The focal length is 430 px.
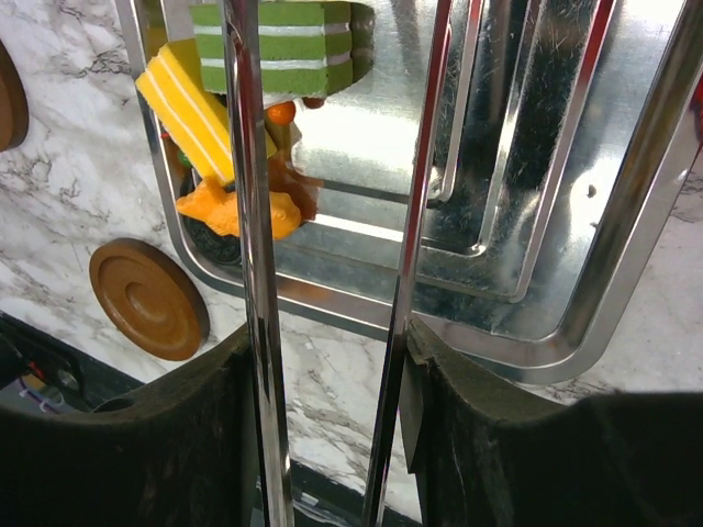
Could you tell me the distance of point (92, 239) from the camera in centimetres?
33.9

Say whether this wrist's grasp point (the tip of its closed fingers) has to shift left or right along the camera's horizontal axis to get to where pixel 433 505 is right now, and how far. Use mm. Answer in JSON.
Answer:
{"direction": "right", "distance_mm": 21}

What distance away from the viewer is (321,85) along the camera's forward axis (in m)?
0.171

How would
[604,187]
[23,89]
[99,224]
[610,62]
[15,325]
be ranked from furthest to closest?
[15,325]
[99,224]
[23,89]
[604,187]
[610,62]

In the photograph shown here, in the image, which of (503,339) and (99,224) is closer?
(503,339)

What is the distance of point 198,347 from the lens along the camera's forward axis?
334mm

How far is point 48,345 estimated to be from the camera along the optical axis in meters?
0.470

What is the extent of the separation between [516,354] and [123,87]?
268 millimetres

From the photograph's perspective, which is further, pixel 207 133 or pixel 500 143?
pixel 207 133

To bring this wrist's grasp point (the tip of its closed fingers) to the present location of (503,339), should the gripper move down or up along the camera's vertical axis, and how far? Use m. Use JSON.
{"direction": "down", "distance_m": 0.022}

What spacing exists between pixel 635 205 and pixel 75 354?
0.518 metres

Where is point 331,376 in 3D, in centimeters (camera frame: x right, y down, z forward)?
(-1.6, 7.9, 30.7)

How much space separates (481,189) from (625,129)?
0.059m

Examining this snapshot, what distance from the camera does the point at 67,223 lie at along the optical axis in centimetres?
34.1

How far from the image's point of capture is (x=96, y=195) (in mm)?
310

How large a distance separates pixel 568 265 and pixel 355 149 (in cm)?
11.4

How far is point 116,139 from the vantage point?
273 mm

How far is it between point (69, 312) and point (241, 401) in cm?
41.1

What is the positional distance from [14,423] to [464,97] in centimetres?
18.3

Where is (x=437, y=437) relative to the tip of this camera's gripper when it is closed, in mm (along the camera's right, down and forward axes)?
(21, 10, -79)

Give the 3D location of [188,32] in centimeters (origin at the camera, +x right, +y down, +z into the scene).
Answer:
(-8.3, -11.6, 21.4)

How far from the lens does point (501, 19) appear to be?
0.161 metres

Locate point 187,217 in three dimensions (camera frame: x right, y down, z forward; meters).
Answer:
(-0.102, -0.029, 0.266)

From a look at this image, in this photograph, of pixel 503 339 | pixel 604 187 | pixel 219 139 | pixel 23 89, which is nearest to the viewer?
pixel 604 187

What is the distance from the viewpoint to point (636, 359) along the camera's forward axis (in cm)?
20.9

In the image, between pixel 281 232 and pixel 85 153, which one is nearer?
pixel 281 232

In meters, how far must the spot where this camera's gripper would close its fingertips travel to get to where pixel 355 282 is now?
0.106
